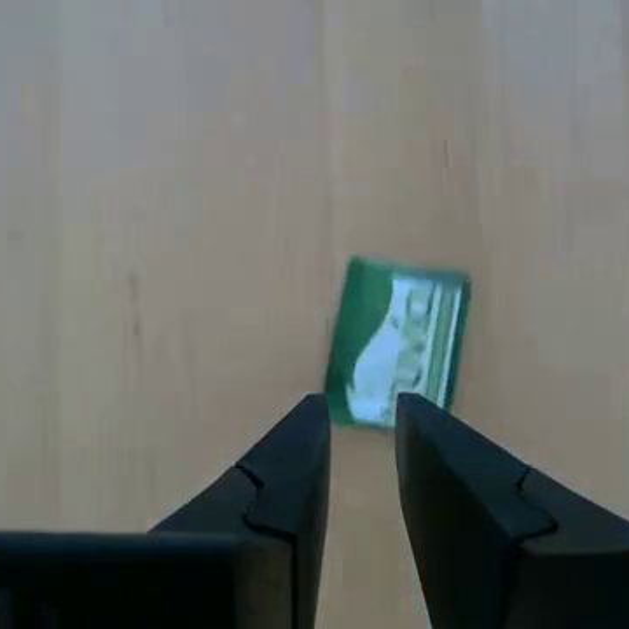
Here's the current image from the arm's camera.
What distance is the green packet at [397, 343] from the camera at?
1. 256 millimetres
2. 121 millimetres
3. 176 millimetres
3
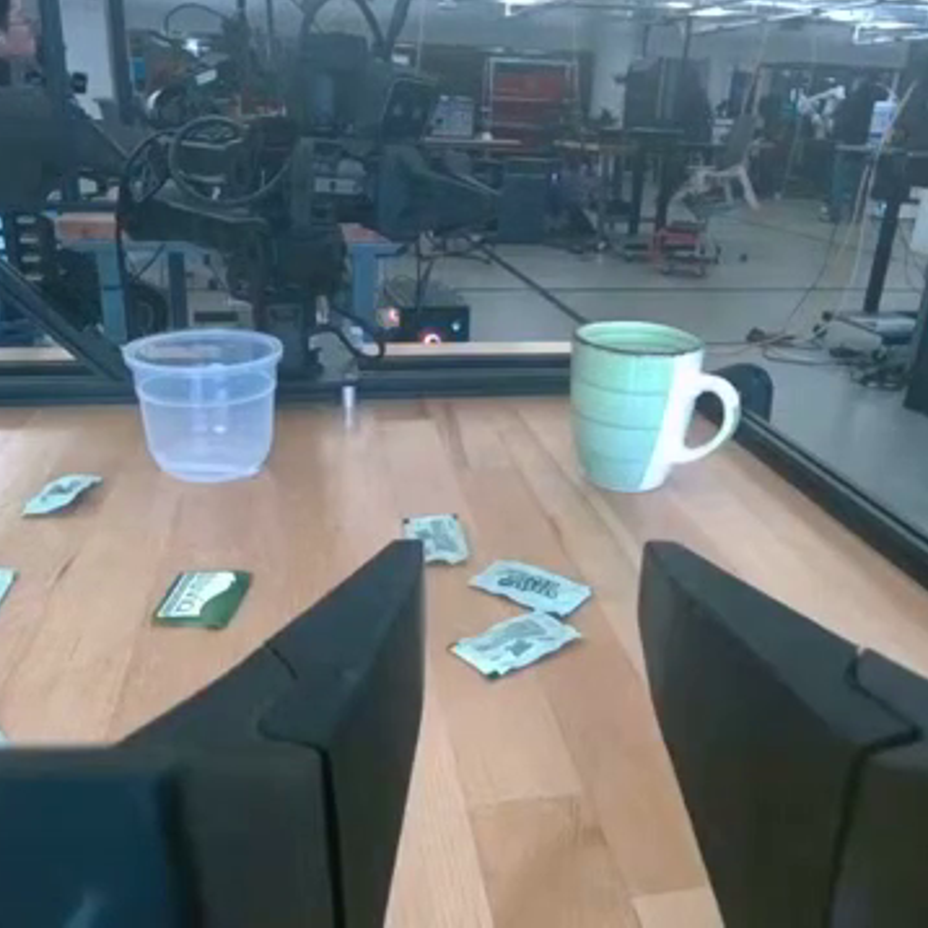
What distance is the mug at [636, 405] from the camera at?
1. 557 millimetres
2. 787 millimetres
1
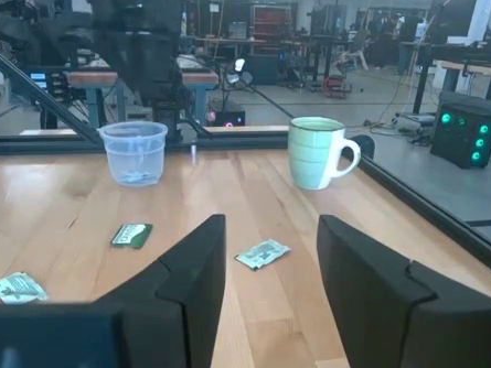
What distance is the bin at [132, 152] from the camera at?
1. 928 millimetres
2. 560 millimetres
2
